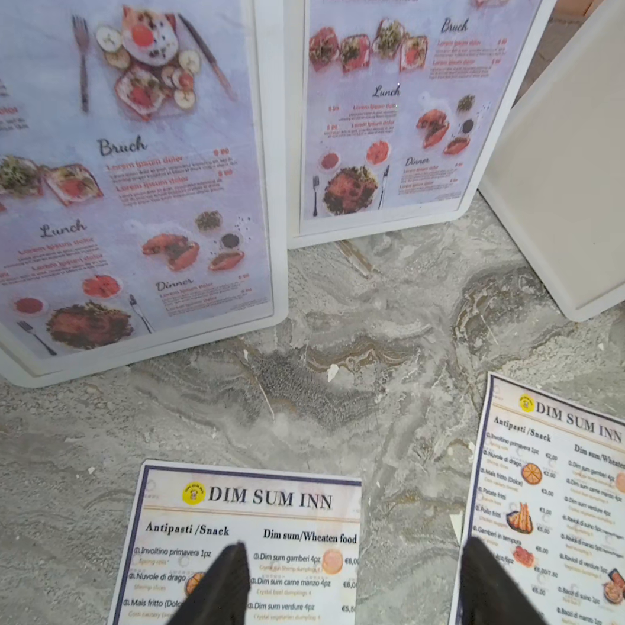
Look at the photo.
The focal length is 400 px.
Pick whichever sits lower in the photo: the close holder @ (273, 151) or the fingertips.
the fingertips
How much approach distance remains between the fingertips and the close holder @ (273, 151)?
around 0.133 m
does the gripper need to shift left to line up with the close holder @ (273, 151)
yep
